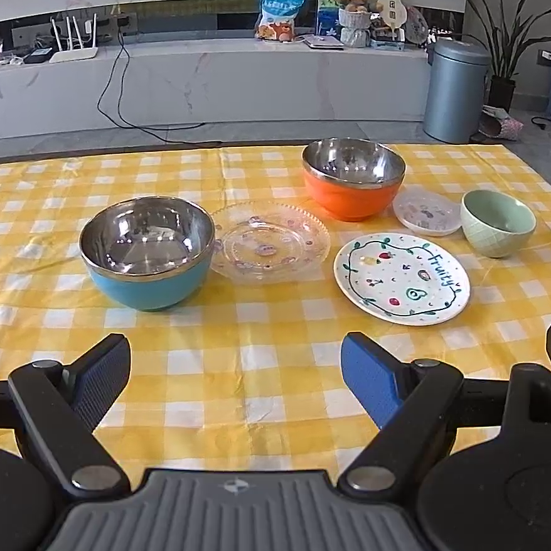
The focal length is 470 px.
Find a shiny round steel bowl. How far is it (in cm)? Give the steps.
Pixel: (349, 163)
Edge pixels: (303, 160), (405, 167)
Size in the image = √((405 - 303)² + (167 - 160)²) = 102 px
Real size ≈ 12.6 cm
Distance from the camera = focal length × real size / size in the image = 470 × 12.6 / 102 = 58.1 cm
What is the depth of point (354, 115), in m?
1.884
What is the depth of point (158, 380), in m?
0.370
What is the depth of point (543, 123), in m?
1.993
